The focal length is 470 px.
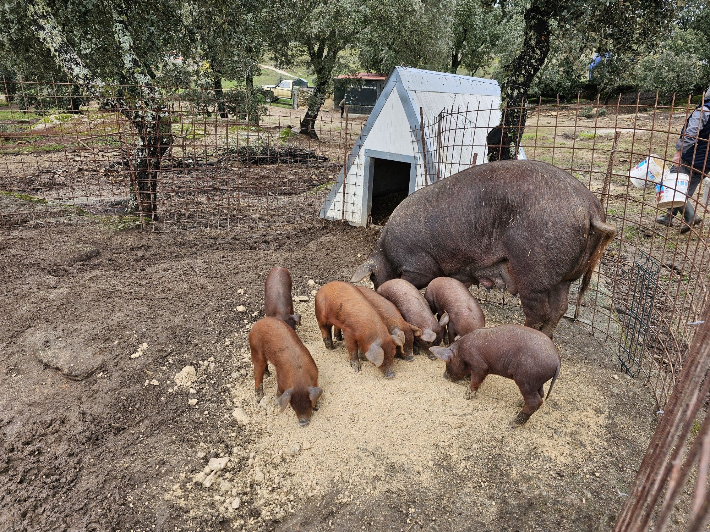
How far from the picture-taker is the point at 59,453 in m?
3.16

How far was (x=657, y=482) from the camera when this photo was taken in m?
1.21

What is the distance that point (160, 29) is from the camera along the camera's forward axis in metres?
8.20

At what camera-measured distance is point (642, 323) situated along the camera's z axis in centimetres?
436

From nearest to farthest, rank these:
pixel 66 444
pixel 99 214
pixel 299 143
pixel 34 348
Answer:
pixel 66 444
pixel 34 348
pixel 99 214
pixel 299 143

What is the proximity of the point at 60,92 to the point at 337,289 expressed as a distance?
42.0 feet

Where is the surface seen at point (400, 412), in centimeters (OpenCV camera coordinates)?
(33, 106, 343)

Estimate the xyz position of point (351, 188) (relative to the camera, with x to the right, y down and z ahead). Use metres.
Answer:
(-0.05, -1.26, 7.68)

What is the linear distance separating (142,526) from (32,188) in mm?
9168

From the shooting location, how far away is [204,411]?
11.7ft

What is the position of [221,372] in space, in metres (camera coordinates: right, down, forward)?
(-1.13, 0.90, 4.02)

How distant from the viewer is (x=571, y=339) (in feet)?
15.2

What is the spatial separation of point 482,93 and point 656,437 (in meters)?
7.77

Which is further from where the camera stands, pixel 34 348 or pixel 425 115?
pixel 425 115

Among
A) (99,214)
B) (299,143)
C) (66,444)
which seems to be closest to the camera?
(66,444)

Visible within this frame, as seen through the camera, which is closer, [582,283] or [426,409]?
[426,409]

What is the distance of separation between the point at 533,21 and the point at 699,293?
5352 millimetres

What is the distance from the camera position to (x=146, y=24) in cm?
777

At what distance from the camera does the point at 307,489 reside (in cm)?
290

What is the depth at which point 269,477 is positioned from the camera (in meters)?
3.00

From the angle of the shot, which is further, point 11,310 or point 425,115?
point 425,115

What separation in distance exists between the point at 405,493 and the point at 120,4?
24.1 feet

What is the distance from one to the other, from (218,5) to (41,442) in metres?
7.31
